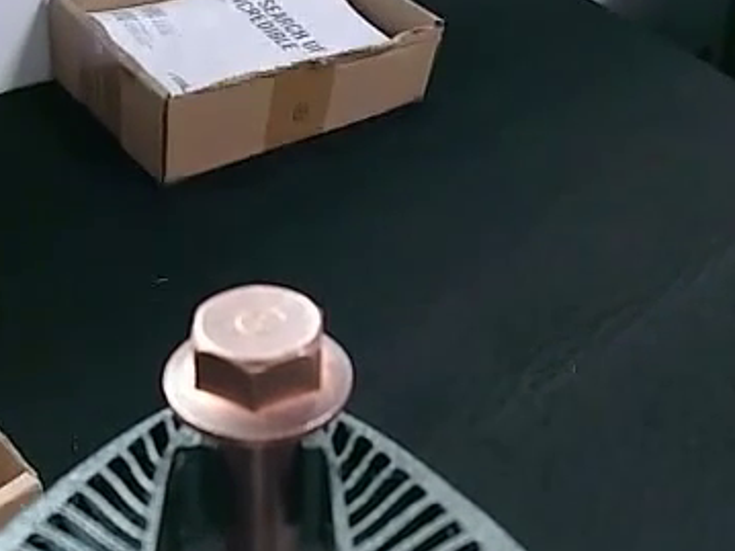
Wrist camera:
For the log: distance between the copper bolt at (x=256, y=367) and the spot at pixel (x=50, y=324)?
13.2 inches
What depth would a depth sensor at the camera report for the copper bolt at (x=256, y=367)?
4.4 inches
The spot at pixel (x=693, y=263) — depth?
22.8 inches
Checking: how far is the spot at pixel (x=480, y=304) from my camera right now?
19.7 inches
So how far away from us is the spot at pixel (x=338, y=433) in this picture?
4.8 inches
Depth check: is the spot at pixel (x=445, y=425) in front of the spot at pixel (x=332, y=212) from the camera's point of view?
Yes
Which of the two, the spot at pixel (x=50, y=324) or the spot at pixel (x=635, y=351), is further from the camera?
The spot at pixel (x=635, y=351)
